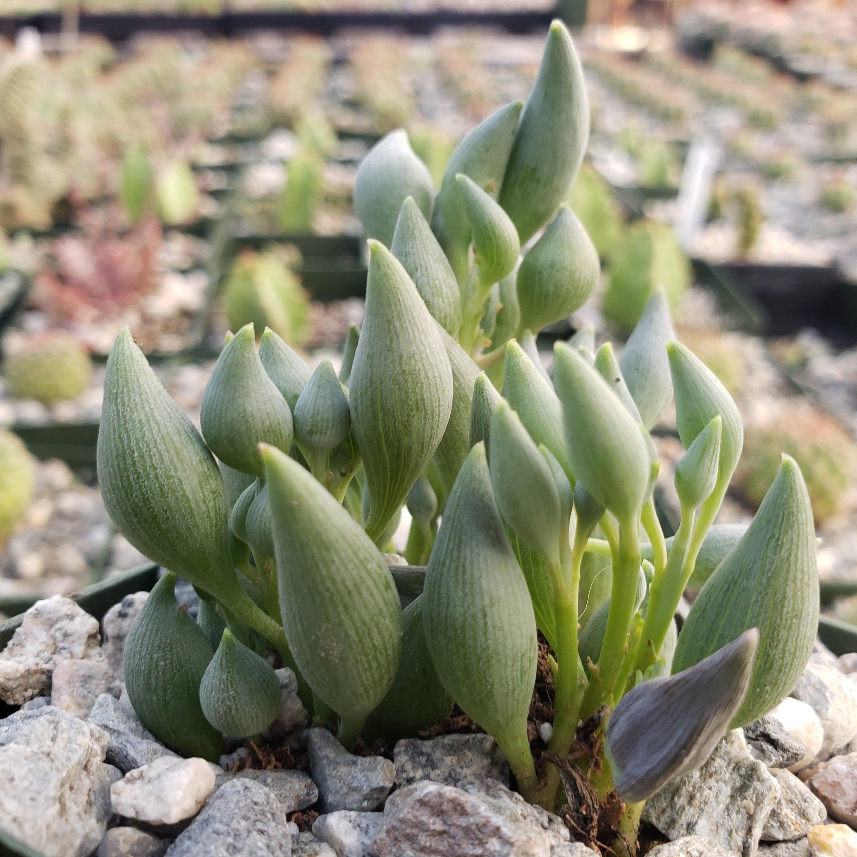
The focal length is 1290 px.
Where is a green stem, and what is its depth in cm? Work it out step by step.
Position in the image: (616, 617)
Edges: (589, 716), (637, 514)
Size in pixels = √((637 - 589)² + (716 - 514)²) = 208 px
Physical size ≈ 1.7 cm
Distance from the camera = focal length · physical size / size in pixels = 1290 · 1.7 / 208 = 10.5 cm
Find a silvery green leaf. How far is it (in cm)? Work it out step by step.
Position in the image: (481, 613)
Edges: (471, 451), (512, 764)
Size in pixels = √((512 - 471)² + (764 - 451)²) = 316 px
Physical size ≈ 2.4 cm
Distance from the camera = focal length · physical size / size in pixels = 1290 · 2.4 / 316 = 9.8 cm
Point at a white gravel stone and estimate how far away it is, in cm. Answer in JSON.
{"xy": [449, 759], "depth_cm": 11.2}
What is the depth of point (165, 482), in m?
0.104
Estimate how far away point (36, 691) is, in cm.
12.5
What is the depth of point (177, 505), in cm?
10.5
